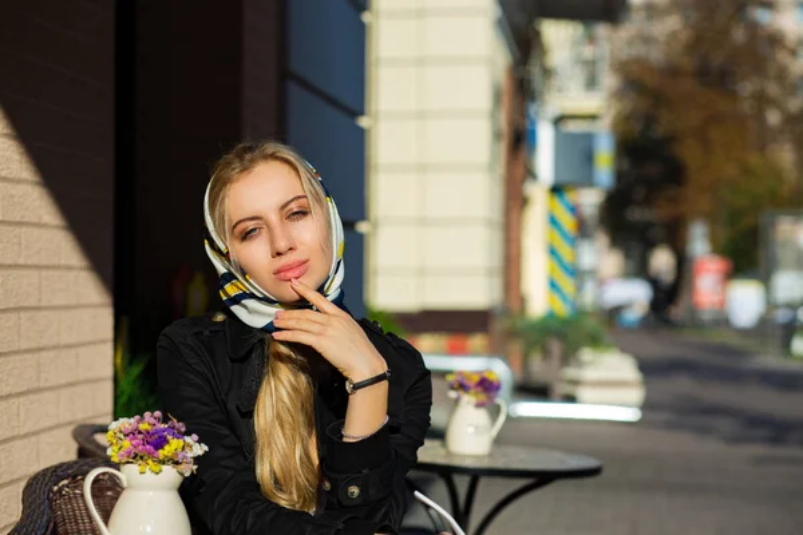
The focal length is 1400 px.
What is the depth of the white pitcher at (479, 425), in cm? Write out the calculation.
Edges: (447, 425), (502, 425)
Actual size ≈ 19.9 cm
Size in the image = 502 - 447 = 55 px
Depth = focal length · actual size / size in the image = 1400 · 19.9 / 55 = 506.5 cm
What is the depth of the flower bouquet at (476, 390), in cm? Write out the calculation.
Edges: (448, 387), (501, 386)
Actual size ≈ 19.2 cm
Size in the image = √((501 - 448)² + (387 - 386)²) = 53 px
Depth = focal length · actual size / size in the image = 1400 · 19.2 / 53 = 507.2 cm
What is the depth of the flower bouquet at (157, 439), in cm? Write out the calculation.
Edges: (106, 441), (208, 448)
Actual size ≈ 19.0 cm
Size in the image = √((208 - 106)² + (448 - 441)²) = 102 px
Depth = focal length · actual size / size in the image = 1400 · 19.0 / 102 = 260.8 cm
